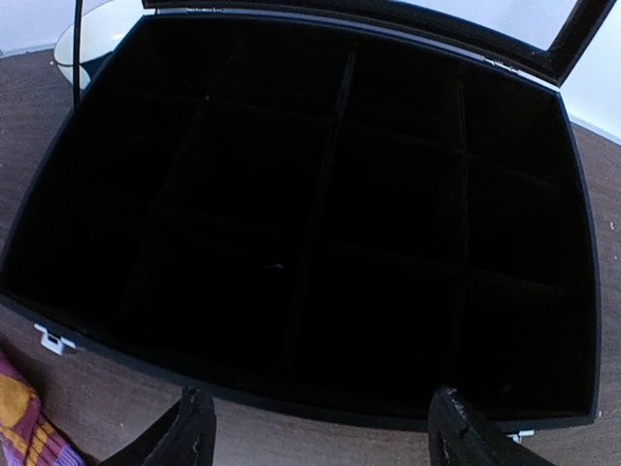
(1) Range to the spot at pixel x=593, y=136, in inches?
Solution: Around 11.6 inches.
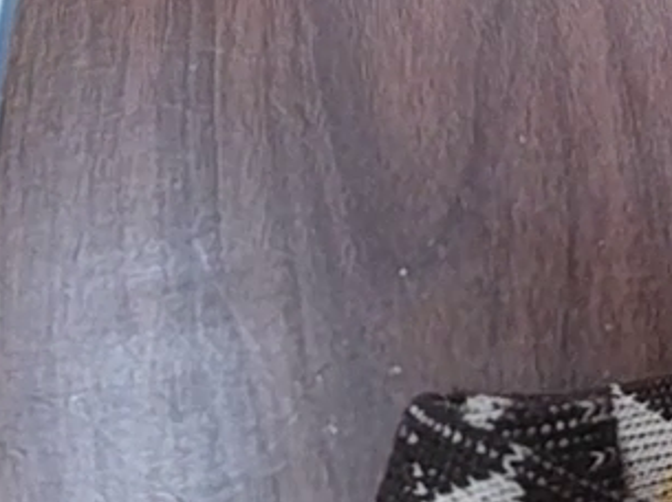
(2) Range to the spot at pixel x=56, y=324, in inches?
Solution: Around 4.9 inches.
